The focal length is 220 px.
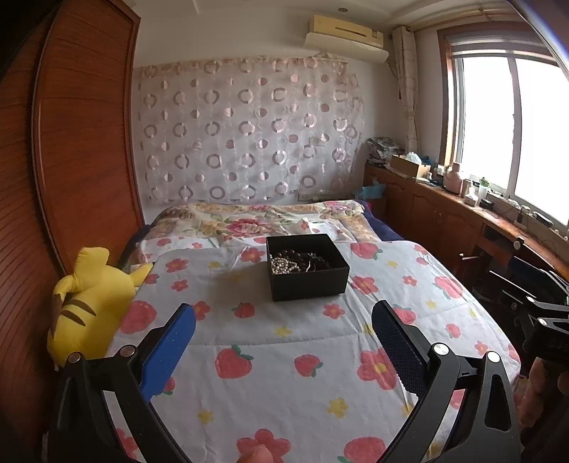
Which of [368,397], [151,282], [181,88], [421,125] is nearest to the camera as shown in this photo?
[368,397]

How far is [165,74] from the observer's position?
54.70 inches

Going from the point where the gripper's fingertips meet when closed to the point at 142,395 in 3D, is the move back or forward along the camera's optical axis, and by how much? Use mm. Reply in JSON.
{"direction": "back", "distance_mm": 88}

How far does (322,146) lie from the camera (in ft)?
6.678

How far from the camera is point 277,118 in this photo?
185.0cm

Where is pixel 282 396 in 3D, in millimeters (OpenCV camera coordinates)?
(-2, 178, 209)

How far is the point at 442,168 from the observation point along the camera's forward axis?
1483mm

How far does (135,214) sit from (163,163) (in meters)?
1.008

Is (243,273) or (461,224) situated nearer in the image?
(243,273)

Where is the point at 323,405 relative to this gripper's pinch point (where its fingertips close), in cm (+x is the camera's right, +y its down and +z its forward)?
(4.5, 15.1, 6.6)

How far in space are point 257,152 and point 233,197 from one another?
0.511 metres

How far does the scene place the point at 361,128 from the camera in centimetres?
198.6

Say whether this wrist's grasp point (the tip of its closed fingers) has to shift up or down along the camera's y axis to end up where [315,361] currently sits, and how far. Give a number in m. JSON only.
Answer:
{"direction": "down", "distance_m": 0.120}

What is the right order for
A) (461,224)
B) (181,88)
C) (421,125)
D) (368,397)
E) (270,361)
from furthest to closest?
(421,125)
(181,88)
(461,224)
(270,361)
(368,397)

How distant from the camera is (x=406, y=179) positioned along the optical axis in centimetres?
161.6

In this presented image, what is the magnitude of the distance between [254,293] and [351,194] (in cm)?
204.7

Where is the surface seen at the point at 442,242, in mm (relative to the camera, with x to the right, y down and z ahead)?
(1146, -6, 1280)

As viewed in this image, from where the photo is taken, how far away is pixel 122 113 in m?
0.782

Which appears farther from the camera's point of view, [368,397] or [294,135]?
[294,135]

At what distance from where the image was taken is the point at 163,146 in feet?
5.723

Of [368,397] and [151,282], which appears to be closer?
[368,397]

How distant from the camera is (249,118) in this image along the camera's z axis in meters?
1.800

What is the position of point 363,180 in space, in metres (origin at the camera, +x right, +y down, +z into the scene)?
(0.892, -0.700, 2.280)

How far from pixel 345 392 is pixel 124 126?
1393 millimetres

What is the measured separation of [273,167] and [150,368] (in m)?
2.176

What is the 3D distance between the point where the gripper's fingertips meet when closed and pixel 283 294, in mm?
224

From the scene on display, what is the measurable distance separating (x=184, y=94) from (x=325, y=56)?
56.08 inches
